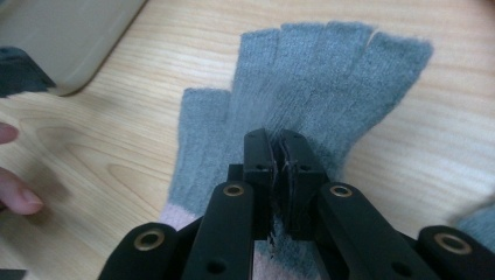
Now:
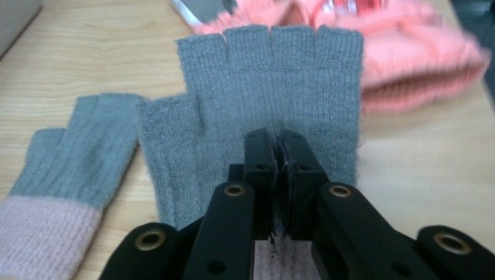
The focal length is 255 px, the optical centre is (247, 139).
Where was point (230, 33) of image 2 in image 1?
moved
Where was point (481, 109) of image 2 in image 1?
out of view
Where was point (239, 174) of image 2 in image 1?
on the gripper
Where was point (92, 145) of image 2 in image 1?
hidden
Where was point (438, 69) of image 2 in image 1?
out of view
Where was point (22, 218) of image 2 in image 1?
hidden
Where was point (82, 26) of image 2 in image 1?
out of view
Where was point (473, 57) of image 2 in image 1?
out of view
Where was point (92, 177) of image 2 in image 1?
hidden
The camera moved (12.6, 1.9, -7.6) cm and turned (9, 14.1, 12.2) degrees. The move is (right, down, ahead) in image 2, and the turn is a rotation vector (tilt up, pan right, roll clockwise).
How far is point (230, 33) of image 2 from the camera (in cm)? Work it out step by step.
Same point in image 1: it moved, so can't triangulate
Estimated depth ≈ 11.2 cm
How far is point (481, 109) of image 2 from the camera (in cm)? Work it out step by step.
Same point in image 1: out of view, so can't triangulate
Estimated depth ≈ 19.2 cm
